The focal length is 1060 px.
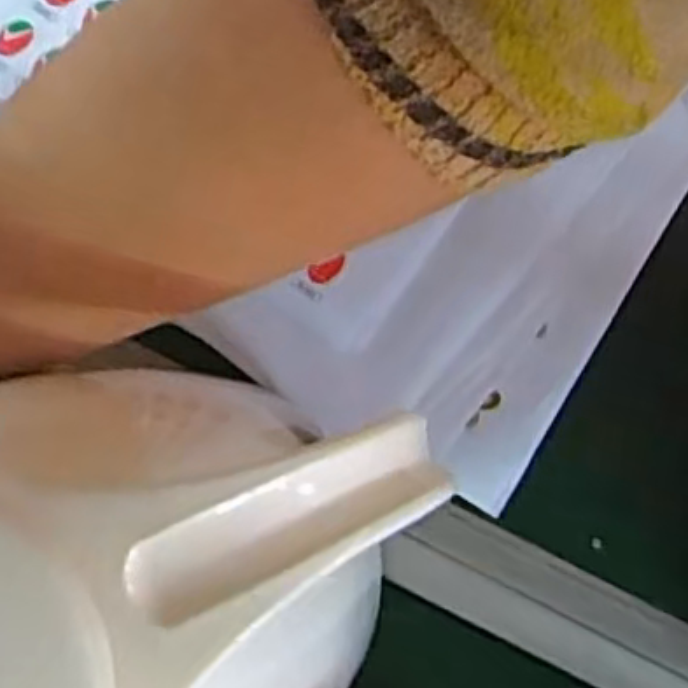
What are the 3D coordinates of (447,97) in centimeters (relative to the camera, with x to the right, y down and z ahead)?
(2.5, -5.9, 25.1)

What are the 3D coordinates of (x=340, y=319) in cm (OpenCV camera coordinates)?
(-0.1, -1.1, 46.3)

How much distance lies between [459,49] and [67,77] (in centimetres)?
10.6

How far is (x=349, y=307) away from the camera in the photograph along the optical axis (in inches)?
18.27

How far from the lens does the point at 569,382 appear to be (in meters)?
0.452

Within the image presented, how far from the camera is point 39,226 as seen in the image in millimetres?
270

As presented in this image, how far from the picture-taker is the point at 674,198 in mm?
468

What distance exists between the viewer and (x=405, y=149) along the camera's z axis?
0.260 meters

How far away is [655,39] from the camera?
23.3cm

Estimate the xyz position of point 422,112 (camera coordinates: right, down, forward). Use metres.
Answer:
(0.019, -0.056, 0.254)

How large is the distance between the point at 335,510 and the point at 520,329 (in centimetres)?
23.7

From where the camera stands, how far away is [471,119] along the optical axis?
25.5 cm

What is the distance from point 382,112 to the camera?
25.4 cm

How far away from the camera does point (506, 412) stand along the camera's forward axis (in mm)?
450

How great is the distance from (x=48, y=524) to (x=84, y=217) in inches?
3.31
